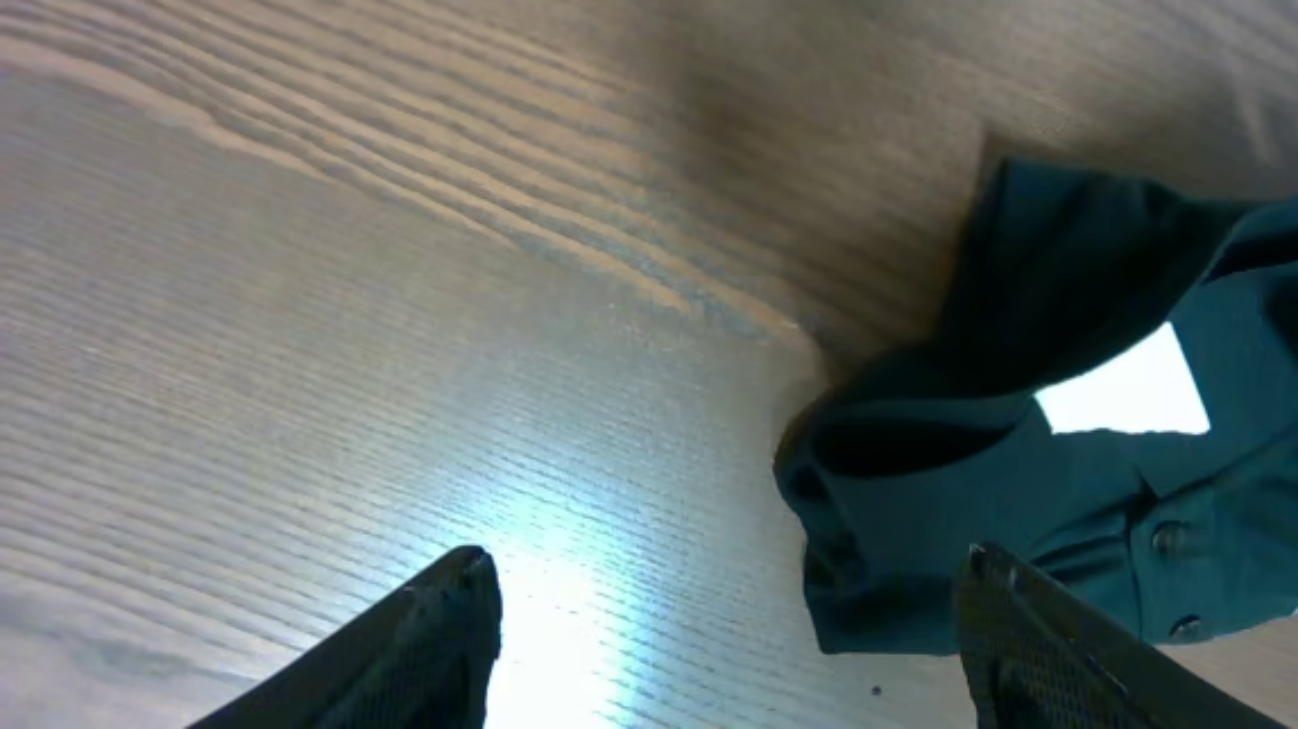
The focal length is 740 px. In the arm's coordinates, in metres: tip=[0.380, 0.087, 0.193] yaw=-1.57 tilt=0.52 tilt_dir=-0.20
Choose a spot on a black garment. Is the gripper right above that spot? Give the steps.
Black garment: at (1226, 526)
Spot straight below the gripper: (667, 431)
Offset right in the image ~ 0.182 m
Offset up in the image ~ -0.025 m
Image right, in the arm's axes = (cos(yaw), sin(yaw)) = (cos(-1.57), sin(-1.57)) = (0.001, -1.000)
Image up, in the arm's axes = (-sin(yaw), cos(yaw)) = (1.000, 0.001)
Move = offset right * image right + offset up * image up = 0.182 * (0.001, -1.000) + (-0.025) * (1.000, 0.001) = (-0.025, -0.182) m
Goal = tip + move = (0.380, 0.087) + (-0.025, -0.182) = (0.355, -0.095) m
Distance to move = sqrt((-0.025)**2 + (-0.182)**2) = 0.184 m
Lined up (within 0.02 m)? 0.184 >= 0.02, so no
